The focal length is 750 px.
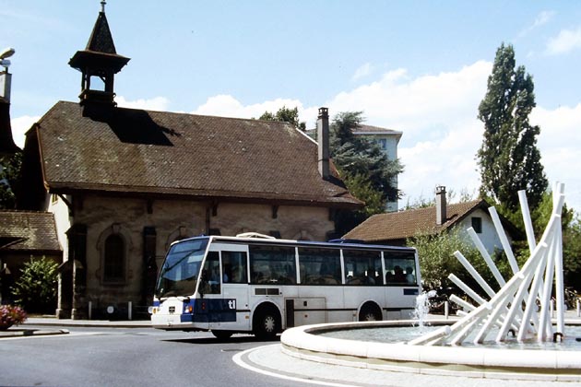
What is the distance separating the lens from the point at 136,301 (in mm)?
35625

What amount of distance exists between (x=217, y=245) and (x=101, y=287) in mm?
15446

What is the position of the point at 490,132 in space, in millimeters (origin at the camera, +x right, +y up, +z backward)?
(17385, 5340, -65125)

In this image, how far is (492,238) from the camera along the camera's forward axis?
4766cm

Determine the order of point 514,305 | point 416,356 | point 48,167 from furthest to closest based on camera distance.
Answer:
1. point 48,167
2. point 514,305
3. point 416,356

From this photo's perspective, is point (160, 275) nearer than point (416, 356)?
No

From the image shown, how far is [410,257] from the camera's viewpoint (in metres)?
26.2

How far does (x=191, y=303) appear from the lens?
66.7 feet

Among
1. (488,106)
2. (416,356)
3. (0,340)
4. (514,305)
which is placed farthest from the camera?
(488,106)

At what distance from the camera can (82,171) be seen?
35.3m

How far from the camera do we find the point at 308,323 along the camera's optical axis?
22875 millimetres

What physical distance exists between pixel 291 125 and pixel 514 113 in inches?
1023

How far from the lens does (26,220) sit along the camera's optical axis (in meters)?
37.3

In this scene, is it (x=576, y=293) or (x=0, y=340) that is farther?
(x=576, y=293)

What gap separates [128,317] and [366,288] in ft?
47.0

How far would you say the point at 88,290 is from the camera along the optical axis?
34.3m

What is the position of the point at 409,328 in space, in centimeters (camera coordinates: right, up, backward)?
(325, -371, -2053)

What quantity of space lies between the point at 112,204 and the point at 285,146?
12.5 metres

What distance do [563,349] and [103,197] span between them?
25967mm

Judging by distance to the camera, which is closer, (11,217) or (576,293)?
(11,217)

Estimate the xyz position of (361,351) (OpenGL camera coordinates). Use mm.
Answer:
(1162, -2572, -12164)

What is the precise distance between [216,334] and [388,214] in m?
33.2

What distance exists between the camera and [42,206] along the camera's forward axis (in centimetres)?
4241
